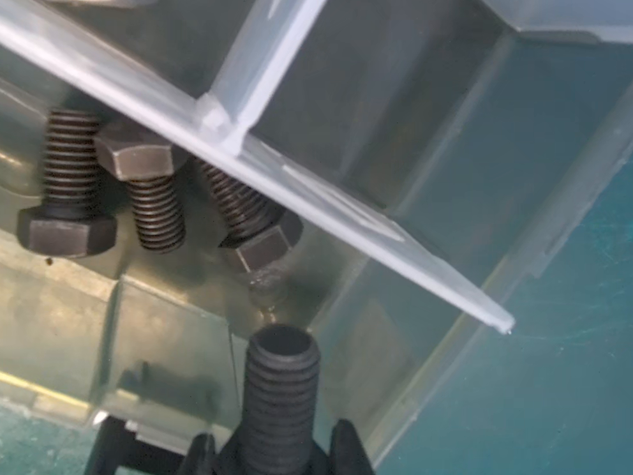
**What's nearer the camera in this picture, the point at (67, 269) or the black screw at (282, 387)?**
black screw at (282, 387)

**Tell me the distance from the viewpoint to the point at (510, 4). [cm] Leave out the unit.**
12.5

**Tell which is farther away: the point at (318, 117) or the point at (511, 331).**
point at (511, 331)

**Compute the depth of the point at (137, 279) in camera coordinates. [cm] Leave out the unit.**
12.8

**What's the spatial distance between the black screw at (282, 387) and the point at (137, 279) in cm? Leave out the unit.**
7.4

